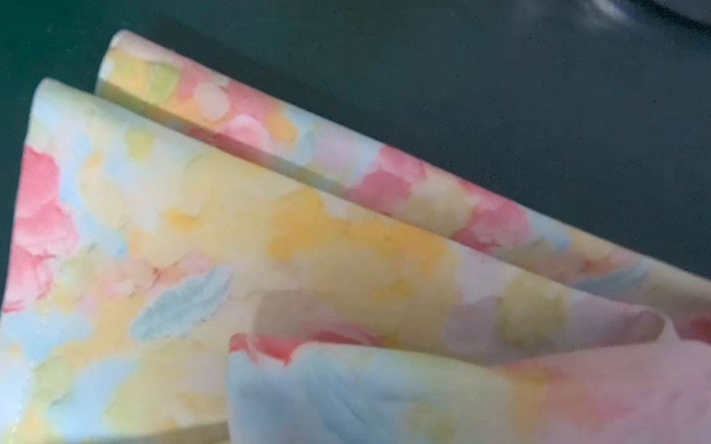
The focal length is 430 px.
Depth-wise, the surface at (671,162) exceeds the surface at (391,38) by twenty-four millimetres.
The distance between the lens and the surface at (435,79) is one hundred forty-two millimetres.
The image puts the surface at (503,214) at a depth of one hundred twenty-eight millimetres.
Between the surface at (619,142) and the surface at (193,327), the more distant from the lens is the surface at (619,142).
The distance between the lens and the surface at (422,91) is one hundred forty millimetres.
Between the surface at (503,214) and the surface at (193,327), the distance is eighty-nine millimetres.
